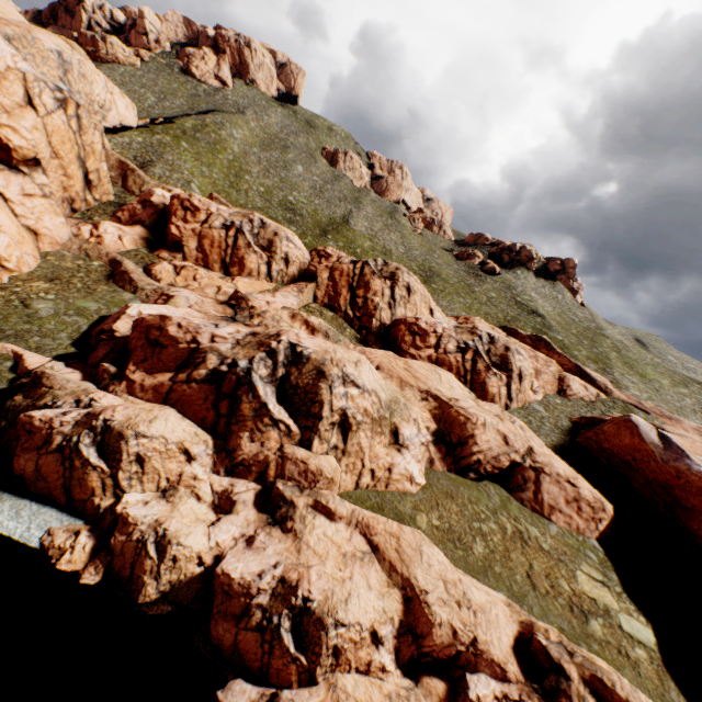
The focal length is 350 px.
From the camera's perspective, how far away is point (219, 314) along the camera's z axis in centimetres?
3228

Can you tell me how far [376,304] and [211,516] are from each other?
29.8m

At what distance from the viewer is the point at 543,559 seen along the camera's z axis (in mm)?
22547

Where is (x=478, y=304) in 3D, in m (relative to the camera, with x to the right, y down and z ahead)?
(23.30, -8.50, 64.00)

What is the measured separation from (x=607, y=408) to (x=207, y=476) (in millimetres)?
47548

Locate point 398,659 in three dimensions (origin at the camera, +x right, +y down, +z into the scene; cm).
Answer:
(205, 1326, 1508)

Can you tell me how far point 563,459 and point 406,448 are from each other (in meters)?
18.2

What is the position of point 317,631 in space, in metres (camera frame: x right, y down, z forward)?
(-1.29, 10.84, 13.57)

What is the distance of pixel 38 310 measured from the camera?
25.9 meters

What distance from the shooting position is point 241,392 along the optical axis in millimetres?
19688

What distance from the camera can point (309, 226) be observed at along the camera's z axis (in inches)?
2537

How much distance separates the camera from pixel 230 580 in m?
14.3

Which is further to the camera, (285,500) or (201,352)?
(201,352)

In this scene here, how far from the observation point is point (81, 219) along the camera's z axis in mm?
39625

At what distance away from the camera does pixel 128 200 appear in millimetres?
46625

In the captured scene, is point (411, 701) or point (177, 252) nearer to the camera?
point (411, 701)

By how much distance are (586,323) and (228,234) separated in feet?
233

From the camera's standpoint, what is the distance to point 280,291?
4038 cm

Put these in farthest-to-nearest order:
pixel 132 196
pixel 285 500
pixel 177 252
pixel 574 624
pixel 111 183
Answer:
pixel 132 196 > pixel 111 183 > pixel 177 252 > pixel 574 624 > pixel 285 500

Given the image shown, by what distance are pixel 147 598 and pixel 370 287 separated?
35449 millimetres

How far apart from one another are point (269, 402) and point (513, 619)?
54.0ft

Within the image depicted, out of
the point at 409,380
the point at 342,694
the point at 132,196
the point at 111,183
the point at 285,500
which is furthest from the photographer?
the point at 132,196
